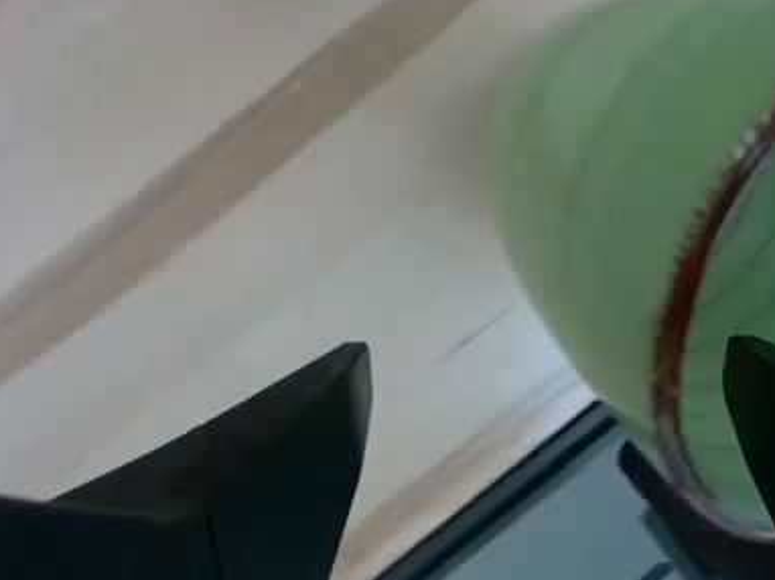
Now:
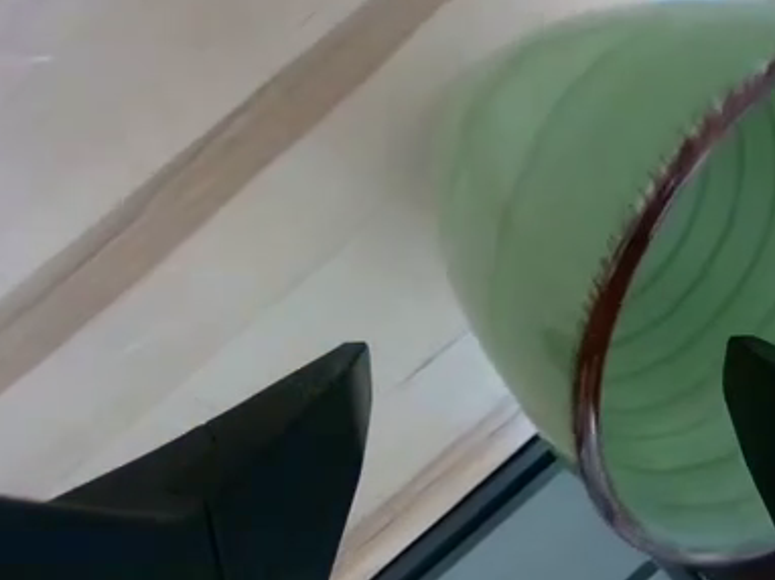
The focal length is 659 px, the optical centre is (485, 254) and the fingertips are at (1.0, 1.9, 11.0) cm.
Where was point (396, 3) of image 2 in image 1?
out of view
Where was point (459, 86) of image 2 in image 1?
[520, 55]
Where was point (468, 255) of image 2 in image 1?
[534, 226]
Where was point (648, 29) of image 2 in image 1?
out of view
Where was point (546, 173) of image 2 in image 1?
[627, 136]
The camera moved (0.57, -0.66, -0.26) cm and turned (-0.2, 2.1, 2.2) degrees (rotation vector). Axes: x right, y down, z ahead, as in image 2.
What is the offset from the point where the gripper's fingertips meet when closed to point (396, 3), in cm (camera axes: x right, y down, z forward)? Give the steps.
In image 1: out of view, so can't triangulate
Estimated depth ≈ 15.6 cm
Right of the camera = (x - centre x) * depth / focal length = (396 - 485) * 15.6 / 659 = -2.1 cm
Down from the camera = (y - centre y) * depth / focal length = (3 - 254) * 15.6 / 659 = -5.9 cm
Offset = (right, down, depth) - fingertips = (-2.1, -5.9, 15.6) - (1.0, 1.9, 11.0) = (-3.1, -7.8, 4.6) cm
Would closing now pinch that exact spot? no
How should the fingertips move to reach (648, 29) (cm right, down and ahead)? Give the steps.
In image 1: out of view, so can't triangulate
Estimated depth ≈ 10.0 cm
Right of the camera = (x - centre x) * depth / focal length = (648 - 485) * 10.0 / 659 = 2.5 cm
Down from the camera = (y - centre y) * depth / focal length = (29 - 254) * 10.0 / 659 = -3.4 cm
Offset = (right, down, depth) - fingertips = (2.5, -3.4, 10.0) - (1.0, 1.9, 11.0) = (1.5, -5.3, -1.0) cm
Would closing now pinch that exact spot? no
